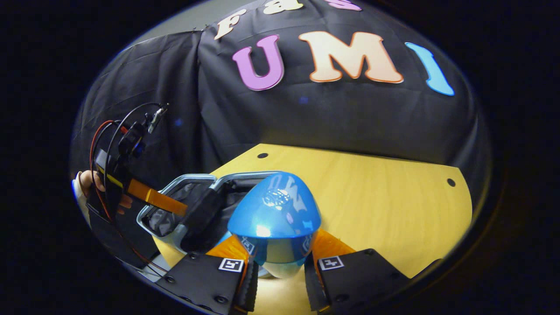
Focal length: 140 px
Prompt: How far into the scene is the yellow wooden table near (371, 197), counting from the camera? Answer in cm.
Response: I'd say 33.0 centimetres.

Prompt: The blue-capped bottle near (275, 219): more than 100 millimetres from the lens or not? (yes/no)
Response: no

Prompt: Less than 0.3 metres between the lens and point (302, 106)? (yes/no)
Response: no

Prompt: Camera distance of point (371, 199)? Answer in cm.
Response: 32.2 centimetres from the camera.

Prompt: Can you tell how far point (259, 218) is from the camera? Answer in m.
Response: The camera is 0.066 metres from point (259, 218).

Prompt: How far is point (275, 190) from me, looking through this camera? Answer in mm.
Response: I'd say 80 millimetres.

